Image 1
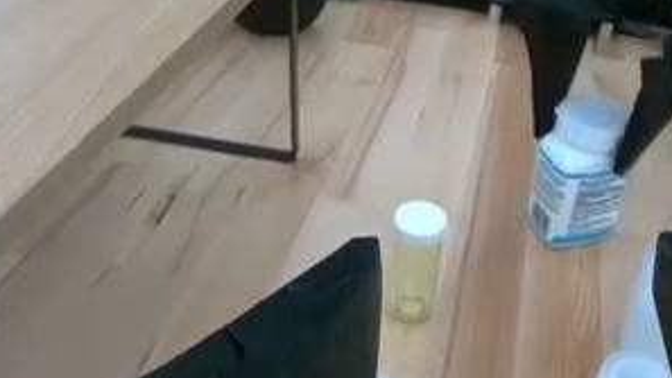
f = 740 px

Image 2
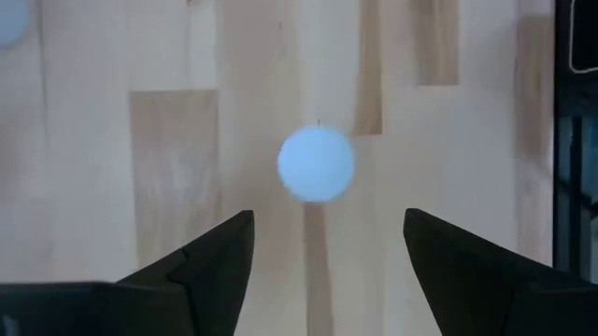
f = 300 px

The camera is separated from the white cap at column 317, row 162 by 10.2 centimeters.
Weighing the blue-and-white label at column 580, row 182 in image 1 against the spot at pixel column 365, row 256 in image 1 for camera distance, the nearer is the spot at pixel column 365, row 256 in image 1.
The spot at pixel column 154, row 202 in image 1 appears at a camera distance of 45.9 centimeters.
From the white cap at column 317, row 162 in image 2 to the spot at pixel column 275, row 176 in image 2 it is 6.5 centimeters.
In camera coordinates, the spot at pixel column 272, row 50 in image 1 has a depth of 62.1 centimeters.
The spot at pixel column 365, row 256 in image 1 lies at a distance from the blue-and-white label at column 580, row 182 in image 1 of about 32.8 centimeters.
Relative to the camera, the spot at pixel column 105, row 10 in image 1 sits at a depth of 32.3 centimeters.
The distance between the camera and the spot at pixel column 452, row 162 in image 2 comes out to 16.7 centimeters.
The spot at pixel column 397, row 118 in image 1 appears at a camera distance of 54.3 centimeters.
